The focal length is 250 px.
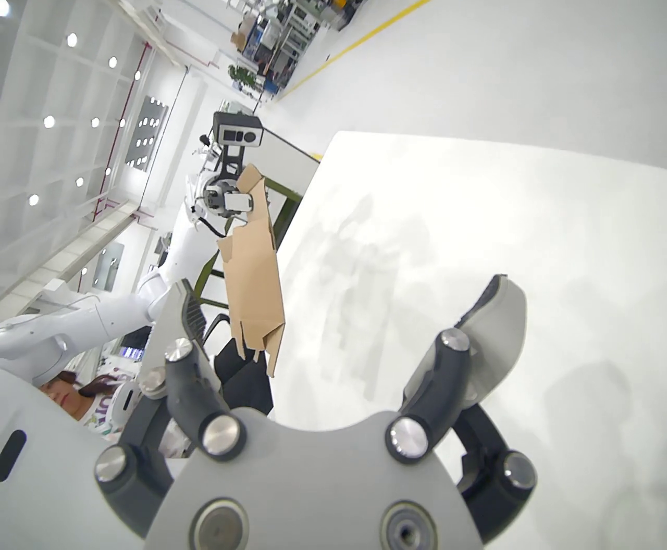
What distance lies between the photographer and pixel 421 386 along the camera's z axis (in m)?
0.067

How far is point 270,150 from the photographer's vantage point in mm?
1621

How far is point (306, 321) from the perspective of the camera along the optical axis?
528 millimetres

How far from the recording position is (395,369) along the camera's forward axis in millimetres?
302

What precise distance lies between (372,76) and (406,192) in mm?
2312

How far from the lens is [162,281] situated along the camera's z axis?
0.579 meters

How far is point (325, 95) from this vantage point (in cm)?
310.5

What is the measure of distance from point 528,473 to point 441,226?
284 mm

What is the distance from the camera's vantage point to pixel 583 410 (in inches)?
6.00

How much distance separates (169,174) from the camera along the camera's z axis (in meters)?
5.784

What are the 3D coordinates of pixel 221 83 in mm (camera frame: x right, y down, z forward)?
(-2506, -4116, 5594)

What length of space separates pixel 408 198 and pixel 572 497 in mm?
350

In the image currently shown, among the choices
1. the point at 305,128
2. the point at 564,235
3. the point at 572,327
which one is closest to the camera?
the point at 572,327

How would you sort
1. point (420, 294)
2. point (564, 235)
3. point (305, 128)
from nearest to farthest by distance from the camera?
point (564, 235)
point (420, 294)
point (305, 128)

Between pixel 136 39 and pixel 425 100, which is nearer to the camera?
pixel 425 100

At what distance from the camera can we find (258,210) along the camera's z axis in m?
0.294

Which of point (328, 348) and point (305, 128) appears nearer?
point (328, 348)

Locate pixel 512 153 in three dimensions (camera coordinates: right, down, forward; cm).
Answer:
(19.5, -11.3, 25.3)

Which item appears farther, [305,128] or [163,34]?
[163,34]

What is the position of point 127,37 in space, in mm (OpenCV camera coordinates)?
(-4277, -4719, 4726)

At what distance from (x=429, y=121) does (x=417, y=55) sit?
71.3 centimetres

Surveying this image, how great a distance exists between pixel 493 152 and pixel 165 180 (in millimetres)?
7128

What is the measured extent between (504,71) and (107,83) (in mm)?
7161
